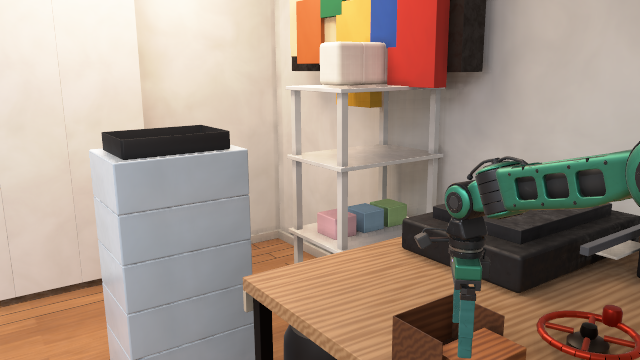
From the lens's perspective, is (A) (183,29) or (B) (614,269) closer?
(B) (614,269)

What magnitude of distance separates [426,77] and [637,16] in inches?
35.71

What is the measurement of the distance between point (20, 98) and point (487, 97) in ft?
8.96

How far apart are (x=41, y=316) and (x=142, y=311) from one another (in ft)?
4.87

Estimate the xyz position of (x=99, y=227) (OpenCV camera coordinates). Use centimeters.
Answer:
(-97.8, 21.1, 233.7)

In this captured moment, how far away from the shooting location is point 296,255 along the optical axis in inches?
119.78

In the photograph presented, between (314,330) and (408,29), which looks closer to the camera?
(314,330)

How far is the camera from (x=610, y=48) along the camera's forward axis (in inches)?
85.77

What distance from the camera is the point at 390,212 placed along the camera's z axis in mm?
3017

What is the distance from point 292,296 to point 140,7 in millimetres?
2807

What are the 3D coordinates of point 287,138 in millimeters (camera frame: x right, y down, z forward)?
(-271, -346, 4388)

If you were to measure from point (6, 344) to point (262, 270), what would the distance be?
1668 millimetres

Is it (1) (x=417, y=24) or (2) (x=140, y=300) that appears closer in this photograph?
(2) (x=140, y=300)

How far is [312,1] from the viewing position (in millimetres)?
3307

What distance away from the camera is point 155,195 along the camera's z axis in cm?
209.9

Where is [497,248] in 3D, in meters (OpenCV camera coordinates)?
(0.589, 0.227, 1.750)

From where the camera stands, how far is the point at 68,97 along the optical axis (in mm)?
3361

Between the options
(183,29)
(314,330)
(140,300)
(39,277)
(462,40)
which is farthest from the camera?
(183,29)

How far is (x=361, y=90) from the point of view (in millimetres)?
2536

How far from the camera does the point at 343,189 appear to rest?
8.538 ft

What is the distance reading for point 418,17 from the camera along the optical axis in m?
2.60

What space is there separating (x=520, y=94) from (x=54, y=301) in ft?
10.12

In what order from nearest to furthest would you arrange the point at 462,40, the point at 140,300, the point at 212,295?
the point at 140,300
the point at 212,295
the point at 462,40
